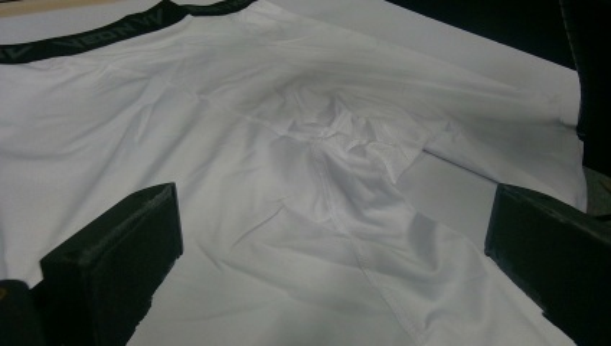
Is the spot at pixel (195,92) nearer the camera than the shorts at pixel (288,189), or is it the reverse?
shorts at pixel (288,189)
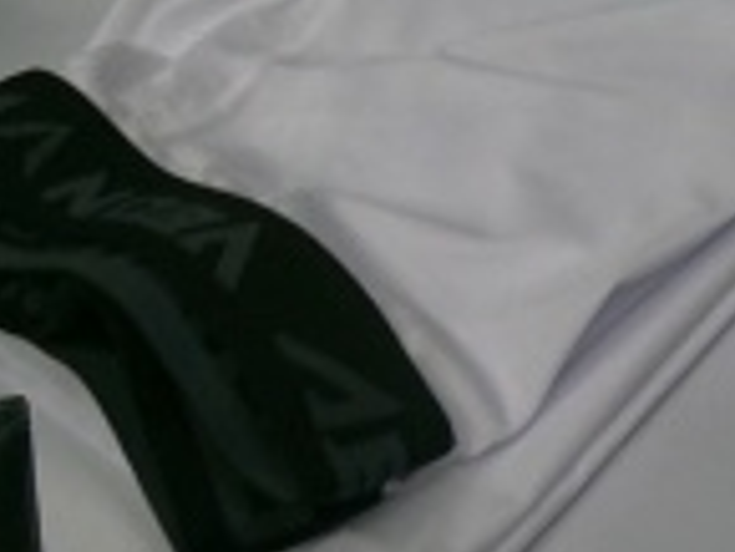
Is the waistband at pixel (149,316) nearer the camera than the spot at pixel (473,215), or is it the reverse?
waistband at pixel (149,316)
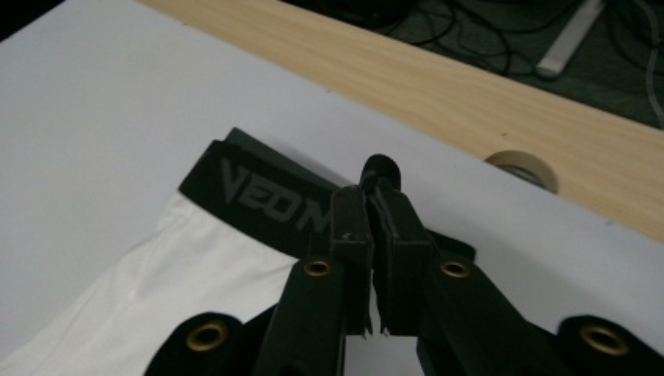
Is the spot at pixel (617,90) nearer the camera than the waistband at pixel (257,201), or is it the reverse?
waistband at pixel (257,201)
